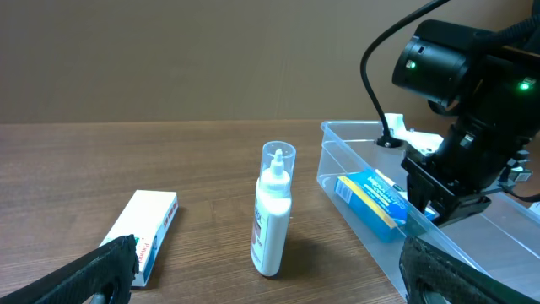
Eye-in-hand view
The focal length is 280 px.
between the point at x=85, y=67 and the point at x=271, y=104 which is further from camera
the point at x=271, y=104
Between the point at x=299, y=15 and the point at x=85, y=67, how far is it? Give it in cm.
42.6 cm
is the point at x=312, y=49 more distant from the lens than the point at x=91, y=48
yes
